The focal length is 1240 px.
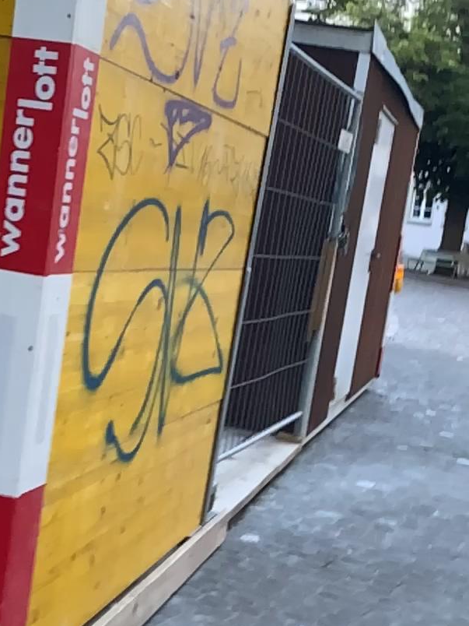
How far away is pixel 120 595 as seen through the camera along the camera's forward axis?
150 inches

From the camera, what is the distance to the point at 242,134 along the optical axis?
4.32 meters

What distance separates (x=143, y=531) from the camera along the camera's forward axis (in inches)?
156

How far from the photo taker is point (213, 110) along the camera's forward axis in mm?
3944

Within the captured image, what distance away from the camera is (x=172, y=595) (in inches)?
166

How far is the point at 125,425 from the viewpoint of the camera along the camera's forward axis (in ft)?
11.8

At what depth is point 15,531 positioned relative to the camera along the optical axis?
2867mm

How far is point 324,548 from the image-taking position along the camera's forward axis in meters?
4.95
